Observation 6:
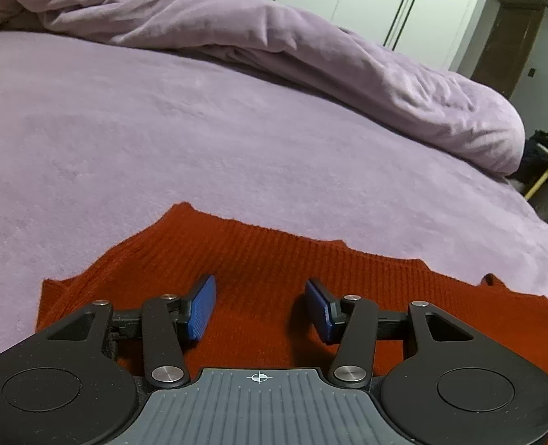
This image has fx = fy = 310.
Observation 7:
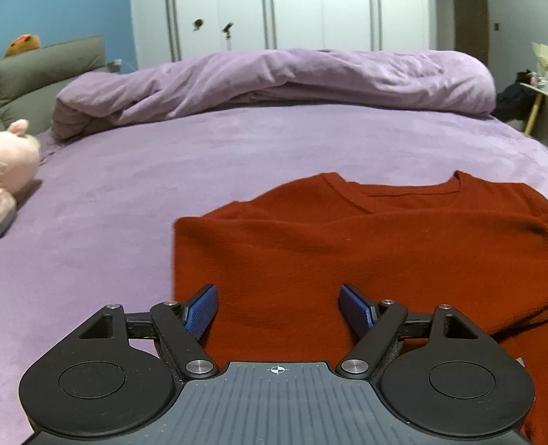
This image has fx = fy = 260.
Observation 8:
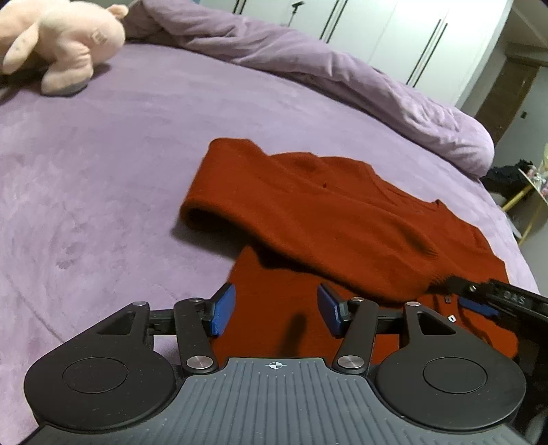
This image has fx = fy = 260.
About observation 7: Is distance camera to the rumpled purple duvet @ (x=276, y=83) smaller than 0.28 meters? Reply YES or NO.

NO

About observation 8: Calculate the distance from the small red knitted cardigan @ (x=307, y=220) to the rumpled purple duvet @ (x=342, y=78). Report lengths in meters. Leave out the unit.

0.697

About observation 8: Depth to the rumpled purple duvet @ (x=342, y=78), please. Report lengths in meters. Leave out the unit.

0.711

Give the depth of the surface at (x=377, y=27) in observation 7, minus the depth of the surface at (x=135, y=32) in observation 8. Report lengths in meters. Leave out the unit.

0.771

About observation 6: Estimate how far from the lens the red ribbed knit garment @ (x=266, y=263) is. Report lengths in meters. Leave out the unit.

0.161

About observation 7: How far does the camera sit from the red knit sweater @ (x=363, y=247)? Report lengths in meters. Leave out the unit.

0.181

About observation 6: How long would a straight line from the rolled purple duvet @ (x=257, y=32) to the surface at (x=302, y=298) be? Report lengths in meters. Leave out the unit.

0.549

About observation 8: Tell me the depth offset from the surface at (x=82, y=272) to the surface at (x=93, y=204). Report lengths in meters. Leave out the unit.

0.043

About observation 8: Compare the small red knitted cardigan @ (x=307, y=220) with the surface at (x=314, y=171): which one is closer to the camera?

small red knitted cardigan @ (x=307, y=220)

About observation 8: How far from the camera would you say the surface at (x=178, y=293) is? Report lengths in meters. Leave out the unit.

0.170

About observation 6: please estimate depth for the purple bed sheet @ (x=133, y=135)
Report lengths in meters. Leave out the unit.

0.249

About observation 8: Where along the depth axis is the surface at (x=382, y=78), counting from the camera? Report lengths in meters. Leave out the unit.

0.699

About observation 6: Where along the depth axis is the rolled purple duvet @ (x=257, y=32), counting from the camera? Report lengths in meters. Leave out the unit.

0.519

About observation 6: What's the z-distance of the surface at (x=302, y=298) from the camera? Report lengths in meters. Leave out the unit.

0.153

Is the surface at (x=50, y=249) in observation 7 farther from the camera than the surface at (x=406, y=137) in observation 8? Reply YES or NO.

NO

